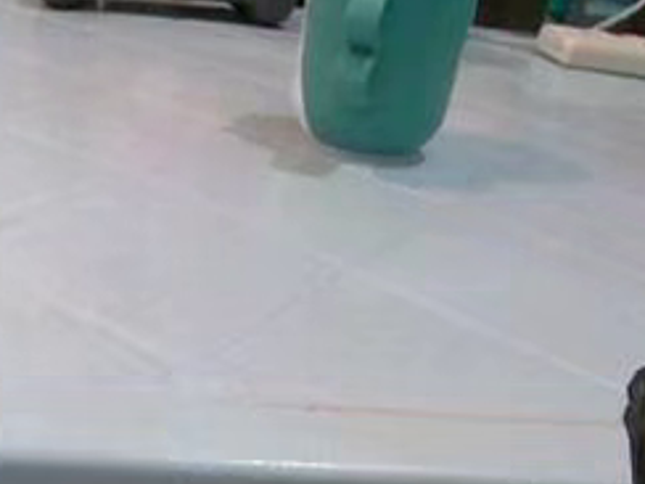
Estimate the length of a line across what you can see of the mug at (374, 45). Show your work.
Physical size ≈ 7.4 cm
Opposite edges: (306, 27), (457, 68)
Size in pixels = √((457 − 306)² + (68 − 27)²) = 156 px
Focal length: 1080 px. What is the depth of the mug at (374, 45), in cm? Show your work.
Depth = focal length × physical size / size in pixels = 1080 × 7.4 / 156 = 51.2 cm
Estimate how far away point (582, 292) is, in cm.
40.6
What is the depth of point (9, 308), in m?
0.331
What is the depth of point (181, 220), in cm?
42.1
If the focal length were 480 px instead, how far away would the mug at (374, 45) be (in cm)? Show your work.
Depth = focal length × physical size / size in pixels = 480 × 7.4 / 156 = 22.8 cm
